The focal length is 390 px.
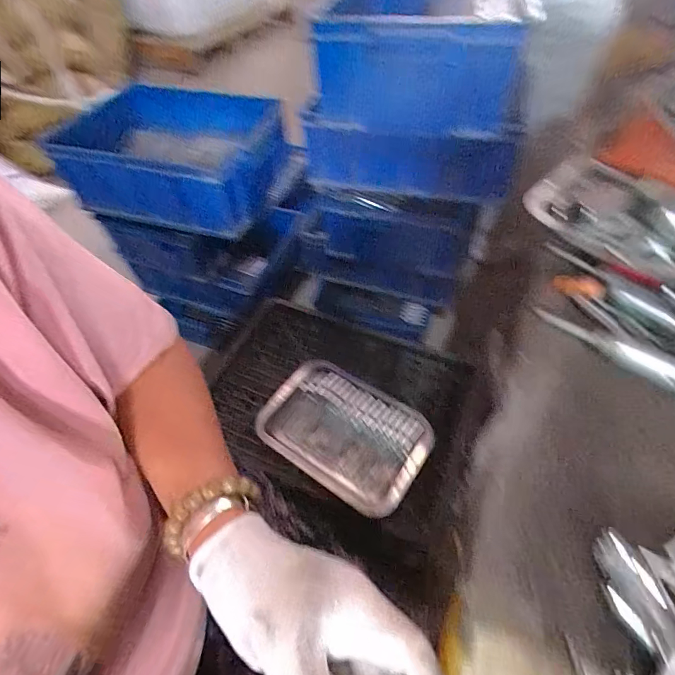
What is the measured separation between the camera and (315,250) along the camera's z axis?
1.005 meters

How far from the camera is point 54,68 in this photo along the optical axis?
1.615 metres

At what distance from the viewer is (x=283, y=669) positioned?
191 mm

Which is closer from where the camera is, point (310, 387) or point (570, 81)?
point (310, 387)

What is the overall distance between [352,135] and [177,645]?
0.751 meters

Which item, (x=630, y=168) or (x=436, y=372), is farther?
(x=436, y=372)

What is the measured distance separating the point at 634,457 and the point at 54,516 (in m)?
0.396

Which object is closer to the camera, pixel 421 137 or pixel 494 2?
pixel 421 137

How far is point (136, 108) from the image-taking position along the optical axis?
93.2 centimetres

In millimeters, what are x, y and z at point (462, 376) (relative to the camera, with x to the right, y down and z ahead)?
(227, 70, 706)

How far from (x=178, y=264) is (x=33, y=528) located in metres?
0.737

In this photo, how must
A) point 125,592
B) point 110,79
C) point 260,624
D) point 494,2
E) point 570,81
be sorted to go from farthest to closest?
1. point 110,79
2. point 570,81
3. point 494,2
4. point 125,592
5. point 260,624

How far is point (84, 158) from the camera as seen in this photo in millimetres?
733

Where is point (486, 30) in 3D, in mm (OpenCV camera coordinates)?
(186, -383, 486)

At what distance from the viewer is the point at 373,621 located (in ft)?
0.689

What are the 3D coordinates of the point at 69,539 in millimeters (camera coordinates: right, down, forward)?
(-153, 116, 223)

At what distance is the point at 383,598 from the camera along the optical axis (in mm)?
222

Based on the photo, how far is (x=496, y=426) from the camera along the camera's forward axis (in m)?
0.303

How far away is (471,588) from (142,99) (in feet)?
3.715

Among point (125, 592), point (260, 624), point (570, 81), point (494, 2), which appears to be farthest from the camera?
point (570, 81)

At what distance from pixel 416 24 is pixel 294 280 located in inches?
27.20

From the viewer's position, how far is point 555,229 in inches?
15.49
